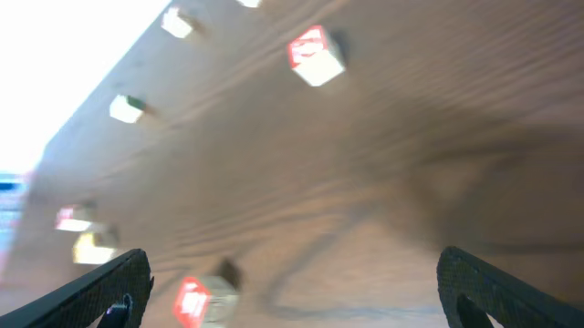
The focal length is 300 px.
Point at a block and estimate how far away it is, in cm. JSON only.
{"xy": [315, 56], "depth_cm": 22.6}
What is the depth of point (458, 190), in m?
0.163
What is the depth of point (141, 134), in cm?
44.7
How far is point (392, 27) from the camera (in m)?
0.223
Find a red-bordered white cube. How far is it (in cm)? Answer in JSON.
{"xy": [193, 299], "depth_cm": 22.5}
